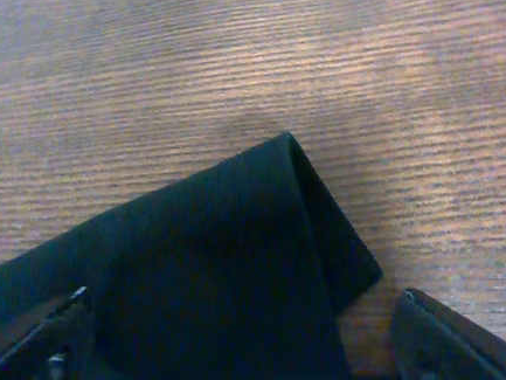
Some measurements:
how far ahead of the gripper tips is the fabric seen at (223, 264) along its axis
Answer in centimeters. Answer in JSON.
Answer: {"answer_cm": 1.0}
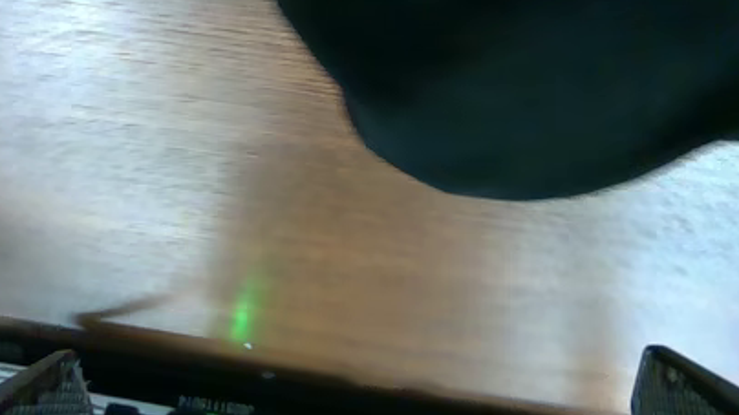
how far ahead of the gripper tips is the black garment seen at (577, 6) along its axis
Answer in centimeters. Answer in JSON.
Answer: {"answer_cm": 5.1}
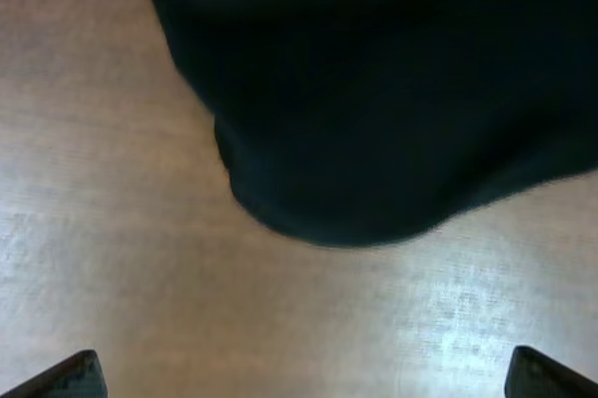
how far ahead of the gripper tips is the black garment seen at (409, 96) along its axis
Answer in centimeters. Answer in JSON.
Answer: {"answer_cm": 5.8}
